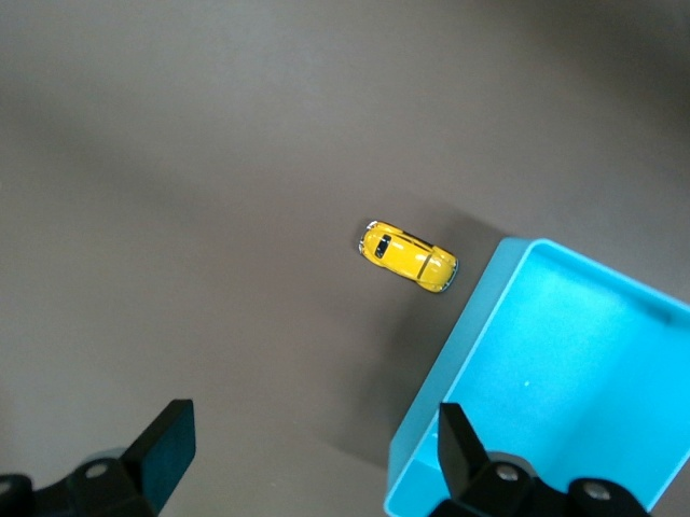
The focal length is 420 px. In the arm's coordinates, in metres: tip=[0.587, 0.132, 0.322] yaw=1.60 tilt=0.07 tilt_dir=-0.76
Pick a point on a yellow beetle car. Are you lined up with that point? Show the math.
Yellow beetle car: at (389, 247)
Where the gripper would land: (349, 266)
Offset right in the picture ≈ 0.044 m
Offset up in the picture ≈ 0.027 m
Picture right, in the arm's axes = (cos(yaw), sin(yaw)) = (cos(1.60), sin(1.60)) = (-0.029, 1.000)
Picture up, in the arm's axes = (-sin(yaw), cos(yaw)) = (-1.000, -0.029)
Move = offset right × picture right + offset up × picture up = 0.044 × (-0.029, 1.000) + 0.027 × (-1.000, -0.029) = (-0.028, 0.043) m
New position = tip + move = (0.587, 0.132) + (-0.028, 0.043) = (0.559, 0.175) m
Length of the move = √((-0.028)² + 0.043²) = 0.051 m
Lined up (within 0.02 m)? 0.051 ≥ 0.02, so no
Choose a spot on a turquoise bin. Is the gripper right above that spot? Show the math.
Turquoise bin: at (564, 360)
Where the gripper would land: (349, 266)
Offset right in the picture ≈ 0.254 m
Offset up in the picture ≈ -0.113 m
Picture right, in the arm's axes = (cos(yaw), sin(yaw)) = (cos(1.60), sin(1.60)) = (-0.029, 1.000)
Picture up, in the arm's axes = (-sin(yaw), cos(yaw)) = (-1.000, -0.029)
Move = offset right × picture right + offset up × picture up = 0.254 × (-0.029, 1.000) + (-0.113) × (-1.000, -0.029) = (0.106, 0.257) m
New position = tip + move = (0.587, 0.132) + (0.106, 0.257) = (0.693, 0.389) m
Length of the move = √(0.106² + 0.257²) = 0.278 m
Lined up (within 0.02 m)? 0.278 ≥ 0.02, so no
